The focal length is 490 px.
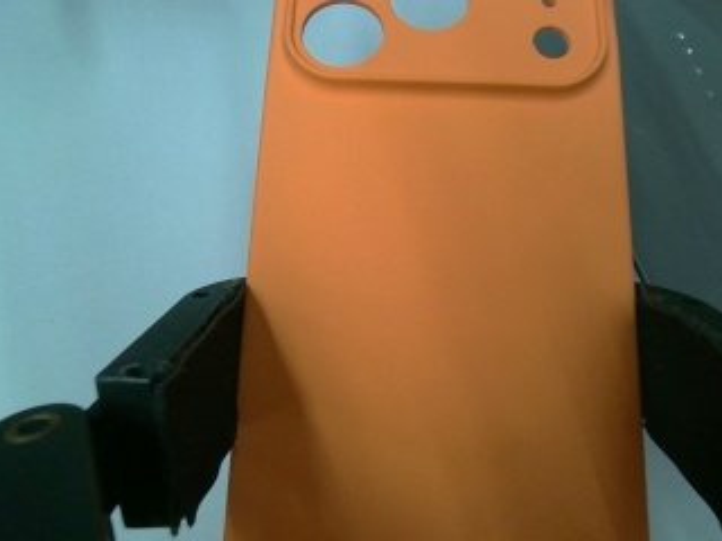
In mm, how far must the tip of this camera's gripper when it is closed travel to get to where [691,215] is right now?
106

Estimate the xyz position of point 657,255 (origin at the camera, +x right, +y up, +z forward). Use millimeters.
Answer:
(95, 5, 152)

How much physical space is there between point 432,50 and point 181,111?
0.114 m

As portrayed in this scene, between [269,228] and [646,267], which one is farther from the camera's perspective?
[646,267]

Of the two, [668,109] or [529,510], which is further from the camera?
[668,109]

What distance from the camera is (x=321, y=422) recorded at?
0.281 ft

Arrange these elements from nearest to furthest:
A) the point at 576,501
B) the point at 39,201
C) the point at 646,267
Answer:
the point at 576,501, the point at 646,267, the point at 39,201

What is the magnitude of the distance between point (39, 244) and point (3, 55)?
0.078 meters

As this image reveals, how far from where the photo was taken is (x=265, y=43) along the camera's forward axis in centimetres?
18.2

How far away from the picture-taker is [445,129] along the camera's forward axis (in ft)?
0.298

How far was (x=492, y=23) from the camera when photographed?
0.092 m

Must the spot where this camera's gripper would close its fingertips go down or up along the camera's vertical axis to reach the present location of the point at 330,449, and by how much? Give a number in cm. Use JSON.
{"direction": "down", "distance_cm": 2.4}

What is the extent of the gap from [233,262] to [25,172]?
0.082m

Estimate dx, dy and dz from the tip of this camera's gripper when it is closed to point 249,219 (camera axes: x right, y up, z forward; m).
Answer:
(-0.052, 0.023, 0.053)

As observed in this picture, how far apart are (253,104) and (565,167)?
122mm

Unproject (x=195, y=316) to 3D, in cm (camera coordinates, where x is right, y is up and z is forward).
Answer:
(-2.6, -0.7, 7.9)

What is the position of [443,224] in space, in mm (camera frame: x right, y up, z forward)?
(15, 8, 89)

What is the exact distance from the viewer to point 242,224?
0.541 feet

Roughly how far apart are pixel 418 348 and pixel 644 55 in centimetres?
15.4

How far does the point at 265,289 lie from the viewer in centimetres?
8.9

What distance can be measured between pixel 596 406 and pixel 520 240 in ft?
0.105

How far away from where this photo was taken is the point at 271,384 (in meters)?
0.087

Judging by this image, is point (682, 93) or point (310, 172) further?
point (682, 93)

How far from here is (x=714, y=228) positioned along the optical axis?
0.504 feet

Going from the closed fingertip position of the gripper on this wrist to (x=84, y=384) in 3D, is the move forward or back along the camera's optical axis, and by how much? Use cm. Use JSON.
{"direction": "forward", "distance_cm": 4.3}

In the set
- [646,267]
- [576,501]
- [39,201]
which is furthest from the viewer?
[39,201]

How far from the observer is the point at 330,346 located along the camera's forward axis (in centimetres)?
8.8
